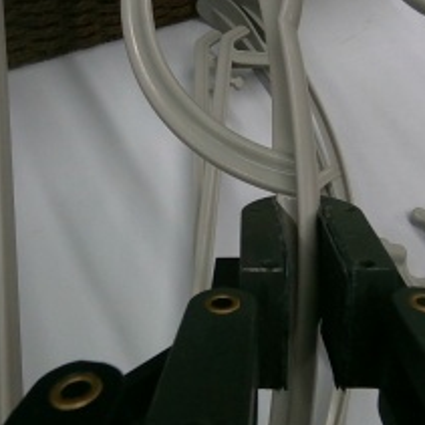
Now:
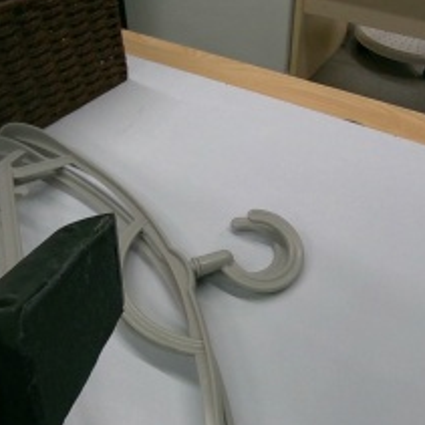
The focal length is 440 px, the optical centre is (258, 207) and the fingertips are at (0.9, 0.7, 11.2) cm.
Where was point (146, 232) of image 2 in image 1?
[334, 186]
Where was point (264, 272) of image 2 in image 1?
out of view
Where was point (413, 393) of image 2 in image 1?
out of view
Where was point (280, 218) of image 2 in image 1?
out of view
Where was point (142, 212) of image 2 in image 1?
[338, 162]
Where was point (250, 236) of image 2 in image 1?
out of view
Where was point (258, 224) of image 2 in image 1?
out of view
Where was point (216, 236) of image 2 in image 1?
[392, 217]
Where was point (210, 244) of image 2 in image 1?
[385, 223]
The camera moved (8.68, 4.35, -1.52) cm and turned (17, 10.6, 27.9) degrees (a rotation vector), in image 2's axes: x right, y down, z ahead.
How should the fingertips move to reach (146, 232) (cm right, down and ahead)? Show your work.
Match in image 1: (334, 186)
Lens distortion: small
With the camera's turn undone = (334, 186) rotated by (-17, -10.6, -27.9) degrees = (268, 299)
Disparity in x = 268 - 146 = 122 px
Pixels from centre = 268 - 258 = 10 px
Depth = (focal length * move right - pixels from centre * move ahead) / disparity = (440 * 8.68 - 10 * (-1.52)) / 122 = (3819.2 - (-15.2)) / 122 = 3834.4 / 122 = 31.4 cm
Right of the camera = (x - centre x) * depth / focal length = (146 - 258) * 31.4 / 440 = -8.0 cm
Down from the camera = (y - centre y) * depth / focal length = (232 - 207) * 31.4 / 440 = 1.8 cm
Offset = (right, down, depth) - fingertips = (-8.0, 1.8, 31.4) - (0.9, 0.7, 11.2) = (-8.9, 1.1, 20.2) cm
Would the fingertips close on that exact spot? no
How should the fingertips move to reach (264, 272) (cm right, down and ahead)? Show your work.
Match in image 1: out of view, so can't triangulate
Estimated depth ~ 30.9 cm
Right of the camera = (x - centre x) * depth / focal length = (264 - 258) * 30.9 / 440 = 0.4 cm
Down from the camera = (y - centre y) * depth / focal length = (272 - 207) * 30.9 / 440 = 4.6 cm
Offset = (right, down, depth) - fingertips = (0.4, 4.6, 30.9) - (0.9, 0.7, 11.2) = (-0.5, 3.9, 19.7) cm
Would the fingertips close on that exact spot? no
